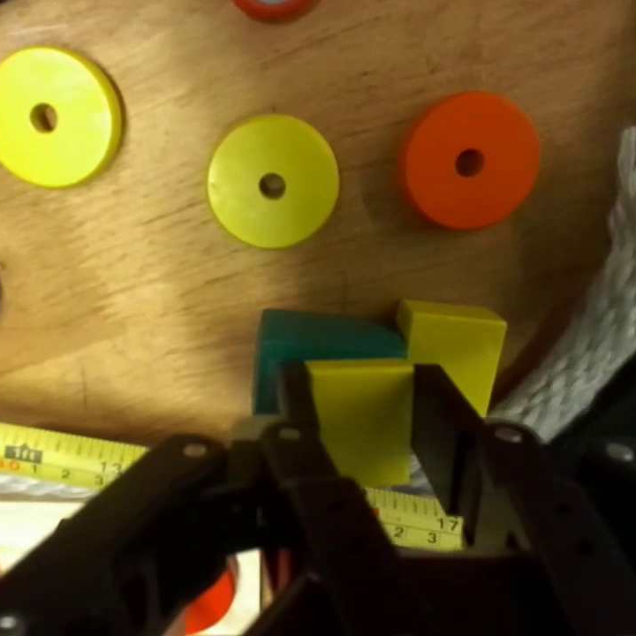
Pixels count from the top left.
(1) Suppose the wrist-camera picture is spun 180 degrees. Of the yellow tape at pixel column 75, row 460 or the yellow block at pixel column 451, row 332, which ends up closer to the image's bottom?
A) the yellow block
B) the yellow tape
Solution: A
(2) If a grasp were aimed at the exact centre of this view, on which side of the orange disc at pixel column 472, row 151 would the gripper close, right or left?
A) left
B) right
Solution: A
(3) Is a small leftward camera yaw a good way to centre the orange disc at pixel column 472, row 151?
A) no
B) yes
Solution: A
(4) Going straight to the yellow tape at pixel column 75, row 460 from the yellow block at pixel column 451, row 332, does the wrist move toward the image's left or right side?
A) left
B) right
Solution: A
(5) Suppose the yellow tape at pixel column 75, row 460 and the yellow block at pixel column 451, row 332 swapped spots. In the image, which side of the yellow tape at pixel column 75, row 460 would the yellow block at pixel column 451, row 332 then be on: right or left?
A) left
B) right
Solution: A
